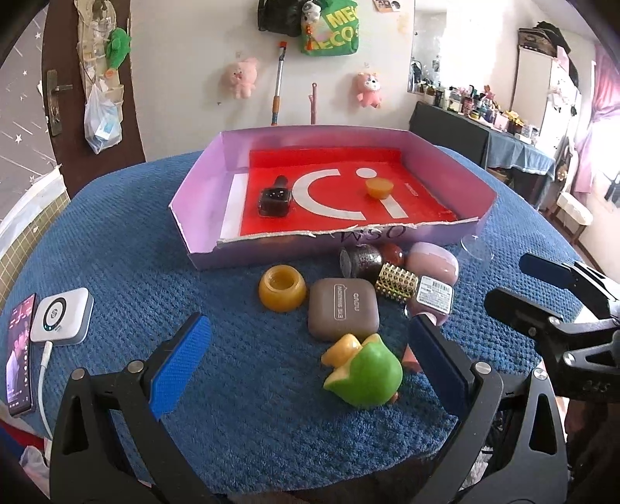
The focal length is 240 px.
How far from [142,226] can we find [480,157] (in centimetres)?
139.0

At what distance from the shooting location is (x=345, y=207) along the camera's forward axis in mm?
280

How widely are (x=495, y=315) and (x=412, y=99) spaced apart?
5.728 ft

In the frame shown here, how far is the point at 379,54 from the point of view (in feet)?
3.586

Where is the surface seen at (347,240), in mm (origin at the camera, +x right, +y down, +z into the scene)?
(32, -5, 191)

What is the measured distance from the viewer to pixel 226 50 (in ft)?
3.033

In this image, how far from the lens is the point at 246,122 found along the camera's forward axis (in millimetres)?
1248

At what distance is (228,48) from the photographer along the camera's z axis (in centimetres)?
91.8

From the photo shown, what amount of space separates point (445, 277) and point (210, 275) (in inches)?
7.96

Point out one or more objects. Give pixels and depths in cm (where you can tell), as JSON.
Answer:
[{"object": "phone", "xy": [18, 349]}, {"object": "jar", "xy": [282, 288], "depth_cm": 17.8}, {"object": "toy", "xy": [364, 374], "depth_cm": 10.8}, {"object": "case", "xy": [343, 310], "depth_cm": 15.6}, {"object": "cap", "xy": [379, 188], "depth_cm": 28.9}, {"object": "watch", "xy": [274, 200], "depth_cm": 25.2}]

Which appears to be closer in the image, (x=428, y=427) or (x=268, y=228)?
(x=428, y=427)

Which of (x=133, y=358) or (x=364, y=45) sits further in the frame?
(x=364, y=45)

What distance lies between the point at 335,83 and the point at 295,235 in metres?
1.414

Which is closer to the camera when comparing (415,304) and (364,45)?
(415,304)

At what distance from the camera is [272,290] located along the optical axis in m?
0.167

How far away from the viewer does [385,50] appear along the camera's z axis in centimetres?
107.5

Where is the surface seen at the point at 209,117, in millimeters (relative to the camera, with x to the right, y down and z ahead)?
(-581, -763, 1173)

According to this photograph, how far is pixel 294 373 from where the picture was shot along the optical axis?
13.8 centimetres
